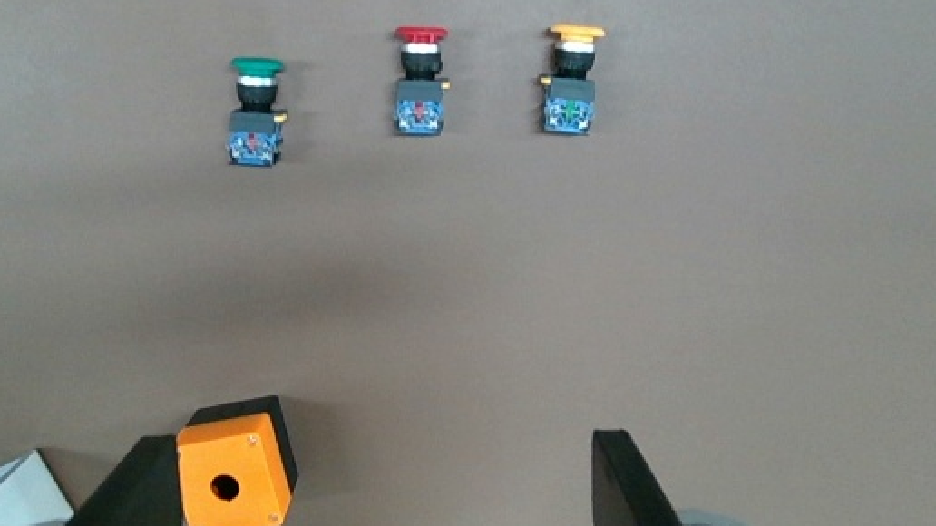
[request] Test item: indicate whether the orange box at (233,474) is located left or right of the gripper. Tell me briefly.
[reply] Left, as far as I can tell.
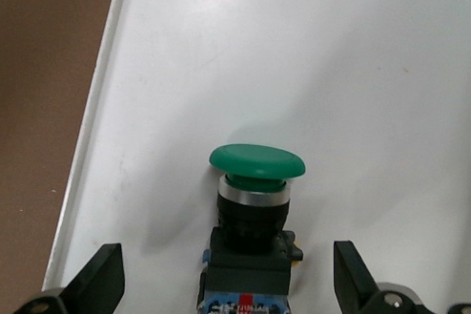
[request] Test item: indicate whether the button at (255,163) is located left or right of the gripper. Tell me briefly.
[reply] Right, as far as I can tell.
